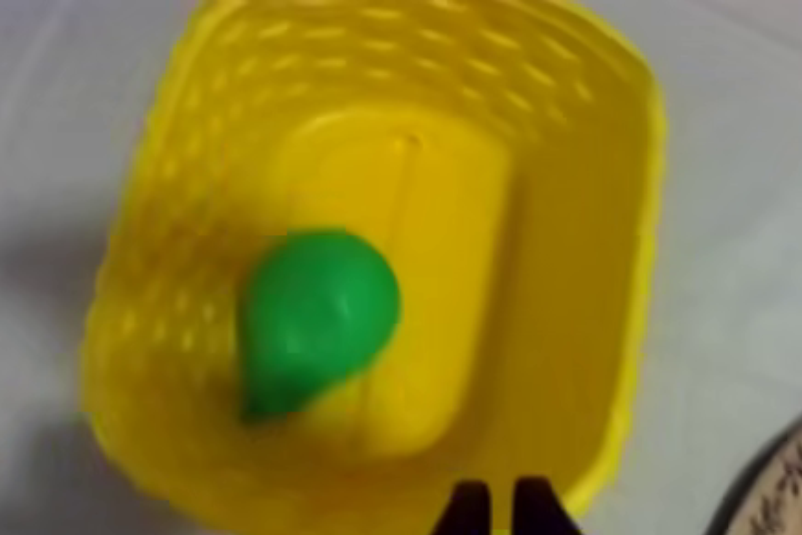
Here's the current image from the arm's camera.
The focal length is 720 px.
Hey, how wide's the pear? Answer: 70 millimetres
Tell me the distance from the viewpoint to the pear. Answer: 281 millimetres
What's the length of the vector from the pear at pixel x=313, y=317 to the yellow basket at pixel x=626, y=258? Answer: 126 millimetres
